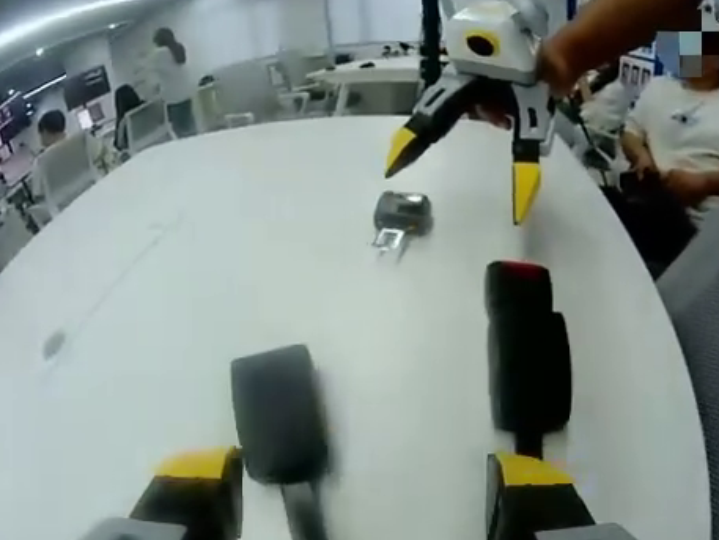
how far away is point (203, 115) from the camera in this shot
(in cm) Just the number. 280.9
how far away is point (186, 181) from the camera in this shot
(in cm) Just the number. 52.5
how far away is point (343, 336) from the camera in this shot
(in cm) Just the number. 23.4
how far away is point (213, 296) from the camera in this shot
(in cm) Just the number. 27.9
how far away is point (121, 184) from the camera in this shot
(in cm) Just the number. 61.4
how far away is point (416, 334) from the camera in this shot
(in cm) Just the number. 22.9
